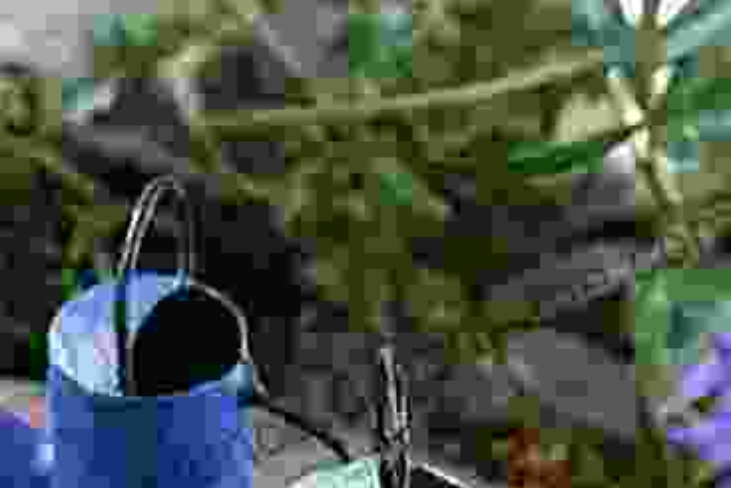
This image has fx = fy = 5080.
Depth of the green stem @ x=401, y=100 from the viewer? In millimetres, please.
800

